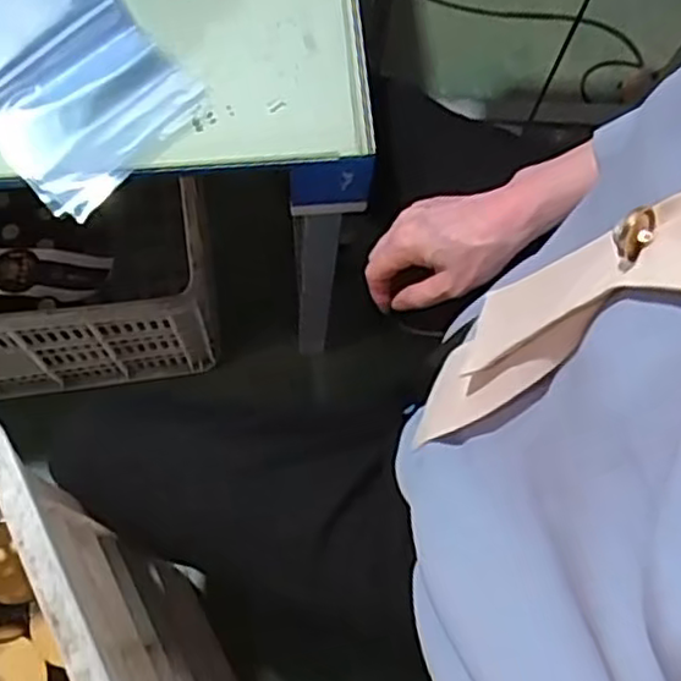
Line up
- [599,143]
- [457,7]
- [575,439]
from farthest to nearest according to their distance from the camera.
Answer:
1. [457,7]
2. [599,143]
3. [575,439]

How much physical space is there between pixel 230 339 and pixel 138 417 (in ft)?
0.58

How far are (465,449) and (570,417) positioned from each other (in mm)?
169

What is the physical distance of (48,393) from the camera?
114.0 centimetres

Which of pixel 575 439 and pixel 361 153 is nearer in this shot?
pixel 575 439

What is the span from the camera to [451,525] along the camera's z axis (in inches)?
19.36

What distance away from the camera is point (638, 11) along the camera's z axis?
136.9cm

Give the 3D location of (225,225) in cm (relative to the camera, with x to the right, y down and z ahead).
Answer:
(-15.2, -15.1, 101.9)

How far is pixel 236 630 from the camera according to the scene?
1.05 metres

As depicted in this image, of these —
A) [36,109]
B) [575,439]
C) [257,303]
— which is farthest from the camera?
[257,303]

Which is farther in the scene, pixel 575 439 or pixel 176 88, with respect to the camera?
pixel 176 88

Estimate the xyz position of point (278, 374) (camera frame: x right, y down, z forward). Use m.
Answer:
(-0.099, 0.051, 1.219)

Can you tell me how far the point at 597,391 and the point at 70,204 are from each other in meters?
0.47

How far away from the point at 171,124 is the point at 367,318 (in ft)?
2.19

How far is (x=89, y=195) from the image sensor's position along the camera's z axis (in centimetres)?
63.8

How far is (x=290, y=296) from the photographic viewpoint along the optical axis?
1.14 m

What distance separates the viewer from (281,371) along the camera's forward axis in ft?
3.98

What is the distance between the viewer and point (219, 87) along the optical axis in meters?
0.66

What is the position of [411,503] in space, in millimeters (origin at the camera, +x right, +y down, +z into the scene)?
(45, 107, 541)

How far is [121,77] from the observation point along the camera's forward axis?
0.66 metres

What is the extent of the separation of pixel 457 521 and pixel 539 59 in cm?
115.0

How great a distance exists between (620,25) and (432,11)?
1.040 feet
